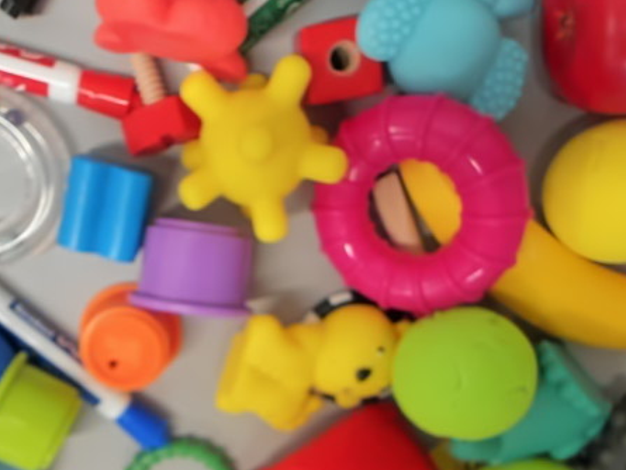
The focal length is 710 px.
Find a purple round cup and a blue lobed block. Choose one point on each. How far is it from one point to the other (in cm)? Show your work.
Purple round cup: pixel (199, 263), depth ≈ 30.3 cm
Blue lobed block: pixel (107, 196), depth ≈ 31.3 cm
Offset in the image plane ≈ 5.1 cm
Depth offset = 31.3 - 30.3 = 1.0 cm
Total distance = sqrt(offset in the image plane^2 + depth offset^2) = sqrt(5.1^2 + 1.0^2) = 5.2 cm
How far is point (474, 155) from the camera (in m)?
0.281
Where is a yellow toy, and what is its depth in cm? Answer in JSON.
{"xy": [258, 147], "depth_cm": 28.2}
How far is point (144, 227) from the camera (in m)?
0.320
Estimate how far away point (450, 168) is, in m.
0.288
